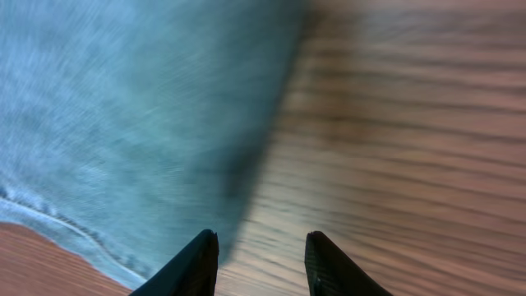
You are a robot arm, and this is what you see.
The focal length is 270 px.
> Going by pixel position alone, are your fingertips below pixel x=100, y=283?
no
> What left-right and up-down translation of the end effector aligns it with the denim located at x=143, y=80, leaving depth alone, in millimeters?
58 to the left / 46 up
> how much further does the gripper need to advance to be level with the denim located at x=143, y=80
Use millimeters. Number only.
61
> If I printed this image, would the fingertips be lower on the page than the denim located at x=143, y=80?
yes
